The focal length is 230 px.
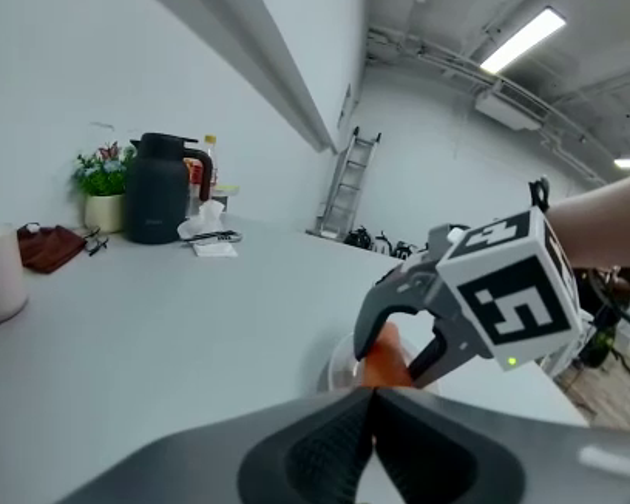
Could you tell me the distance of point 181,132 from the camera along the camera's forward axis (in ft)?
2.30

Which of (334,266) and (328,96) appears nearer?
(334,266)

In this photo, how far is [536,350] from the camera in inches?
3.39

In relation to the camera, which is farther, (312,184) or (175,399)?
(312,184)

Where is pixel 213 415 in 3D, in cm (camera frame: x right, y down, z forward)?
(-8.7, 12.7, 16.1)

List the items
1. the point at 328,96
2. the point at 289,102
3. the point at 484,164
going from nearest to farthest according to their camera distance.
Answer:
the point at 289,102 → the point at 328,96 → the point at 484,164

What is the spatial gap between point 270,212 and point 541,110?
383.5 cm

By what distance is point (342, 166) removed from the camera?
3.29m

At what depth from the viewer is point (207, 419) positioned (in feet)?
0.51

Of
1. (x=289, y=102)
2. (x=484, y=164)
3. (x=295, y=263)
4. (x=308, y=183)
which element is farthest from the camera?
(x=484, y=164)

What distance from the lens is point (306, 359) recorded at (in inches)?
9.67

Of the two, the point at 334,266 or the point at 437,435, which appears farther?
the point at 334,266

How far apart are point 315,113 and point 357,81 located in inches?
69.90

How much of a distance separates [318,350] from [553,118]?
458.4 centimetres

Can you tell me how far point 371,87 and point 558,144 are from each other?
10.036ft

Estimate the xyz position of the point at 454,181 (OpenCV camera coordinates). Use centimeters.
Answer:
(202.7, -109.7, 300.6)

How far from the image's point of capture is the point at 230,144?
100.8cm

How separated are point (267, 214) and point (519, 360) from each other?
5.564 ft

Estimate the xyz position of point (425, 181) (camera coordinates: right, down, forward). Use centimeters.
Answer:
(157.4, -106.5, 309.7)

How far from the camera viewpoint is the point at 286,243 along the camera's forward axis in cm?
67.1

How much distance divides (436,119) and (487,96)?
2.648 ft

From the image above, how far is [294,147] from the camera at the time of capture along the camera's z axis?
180.6 centimetres

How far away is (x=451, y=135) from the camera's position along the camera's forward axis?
9.571 ft
